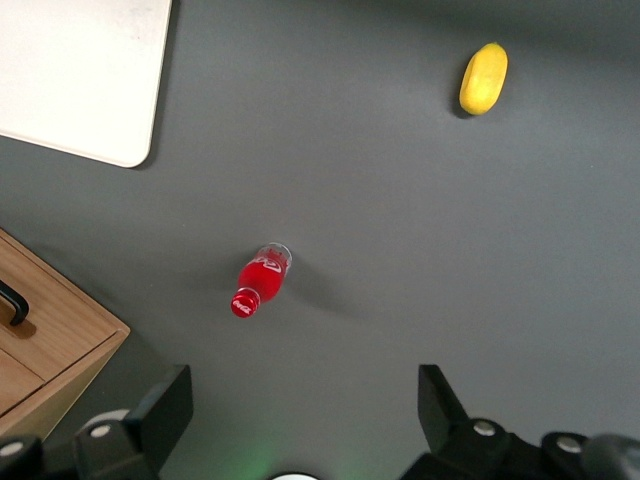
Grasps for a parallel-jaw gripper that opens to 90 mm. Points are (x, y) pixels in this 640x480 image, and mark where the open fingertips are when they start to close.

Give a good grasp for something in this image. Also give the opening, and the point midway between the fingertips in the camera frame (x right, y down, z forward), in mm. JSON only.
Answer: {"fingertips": [[240, 266], [253, 326]], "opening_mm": 73, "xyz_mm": [-87, 64, 437]}

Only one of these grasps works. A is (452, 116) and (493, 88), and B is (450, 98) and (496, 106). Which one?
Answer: B

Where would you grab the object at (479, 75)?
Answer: [[455, 73], [503, 87]]

